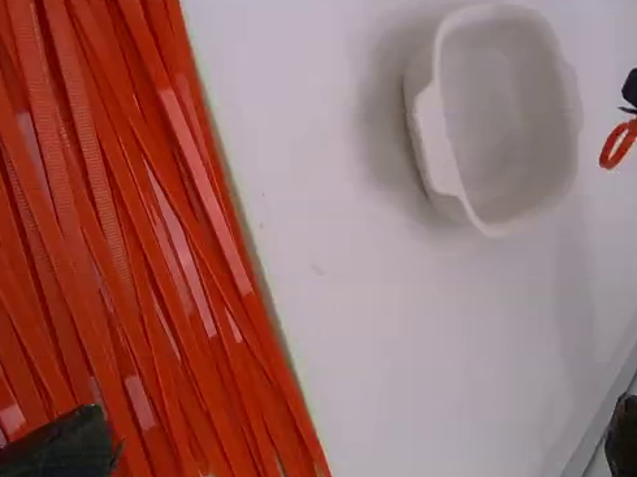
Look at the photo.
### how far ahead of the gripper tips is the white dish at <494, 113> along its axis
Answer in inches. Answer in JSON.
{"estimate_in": 13.2}

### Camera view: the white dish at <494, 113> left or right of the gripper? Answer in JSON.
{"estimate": "right"}

